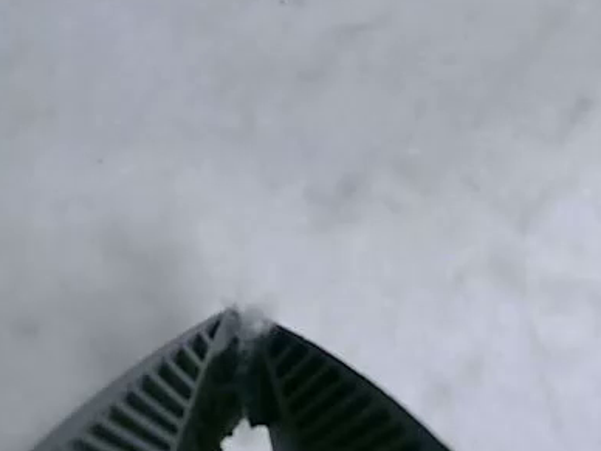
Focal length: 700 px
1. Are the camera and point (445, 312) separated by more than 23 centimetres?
nope
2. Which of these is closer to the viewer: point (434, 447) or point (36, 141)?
point (434, 447)
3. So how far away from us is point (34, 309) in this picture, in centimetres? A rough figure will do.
13 centimetres
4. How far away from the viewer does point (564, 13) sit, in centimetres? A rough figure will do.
15 centimetres
